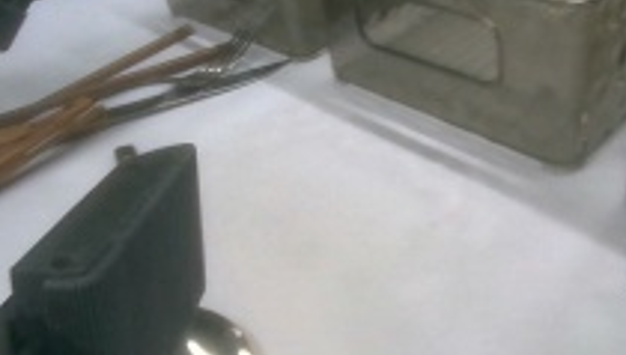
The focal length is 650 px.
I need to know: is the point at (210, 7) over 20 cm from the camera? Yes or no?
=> Yes.
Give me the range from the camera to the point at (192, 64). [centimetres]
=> ~39.5 cm.
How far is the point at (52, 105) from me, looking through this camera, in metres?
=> ~0.367 m.
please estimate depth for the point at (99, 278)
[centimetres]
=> ~6.7 cm.
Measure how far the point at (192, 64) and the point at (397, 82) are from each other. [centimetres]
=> ~14.1 cm.
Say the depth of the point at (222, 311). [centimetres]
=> ~24.1 cm.
